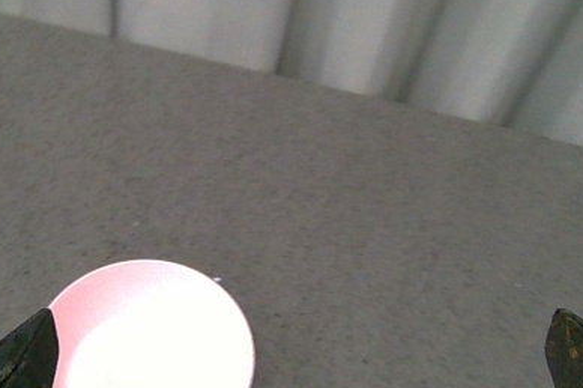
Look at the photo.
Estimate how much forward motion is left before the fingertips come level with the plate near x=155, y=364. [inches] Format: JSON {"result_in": 7.5}
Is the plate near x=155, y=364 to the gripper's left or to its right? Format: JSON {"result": "left"}
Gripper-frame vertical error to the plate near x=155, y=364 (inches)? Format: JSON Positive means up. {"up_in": -8.3}
